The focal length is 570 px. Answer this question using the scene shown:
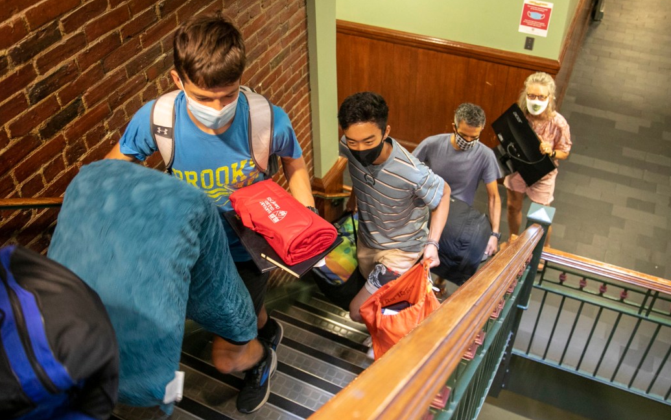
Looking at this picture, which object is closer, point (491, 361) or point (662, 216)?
point (491, 361)

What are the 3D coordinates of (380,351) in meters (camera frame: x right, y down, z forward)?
(0.25, 0.78, 3.19)

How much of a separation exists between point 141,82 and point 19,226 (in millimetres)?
854

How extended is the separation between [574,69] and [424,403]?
837 centimetres

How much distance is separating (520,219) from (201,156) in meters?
3.83

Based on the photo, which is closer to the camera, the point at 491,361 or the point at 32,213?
the point at 32,213

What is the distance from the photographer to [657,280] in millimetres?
3545

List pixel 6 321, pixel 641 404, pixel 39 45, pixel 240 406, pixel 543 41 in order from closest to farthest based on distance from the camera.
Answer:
1. pixel 6 321
2. pixel 39 45
3. pixel 240 406
4. pixel 641 404
5. pixel 543 41

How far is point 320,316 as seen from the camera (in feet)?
12.8

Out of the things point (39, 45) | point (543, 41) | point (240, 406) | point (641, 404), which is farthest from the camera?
point (543, 41)

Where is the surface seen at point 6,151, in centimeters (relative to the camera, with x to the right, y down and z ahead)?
(-123, -22, 211)

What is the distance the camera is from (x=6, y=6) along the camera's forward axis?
194 cm

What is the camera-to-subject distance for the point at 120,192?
1.33 meters

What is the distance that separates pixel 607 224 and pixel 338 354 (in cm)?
392

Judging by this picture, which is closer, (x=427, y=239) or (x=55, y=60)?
(x=55, y=60)

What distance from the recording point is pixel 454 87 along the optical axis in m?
6.45

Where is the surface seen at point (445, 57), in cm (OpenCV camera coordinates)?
(120, -166, 626)

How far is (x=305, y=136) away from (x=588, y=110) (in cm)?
496

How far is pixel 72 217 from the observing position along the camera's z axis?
4.43 feet

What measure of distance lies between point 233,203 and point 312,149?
2142mm

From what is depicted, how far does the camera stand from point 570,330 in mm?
5000

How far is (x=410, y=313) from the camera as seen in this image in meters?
2.95

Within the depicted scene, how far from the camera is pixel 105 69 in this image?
2448 mm
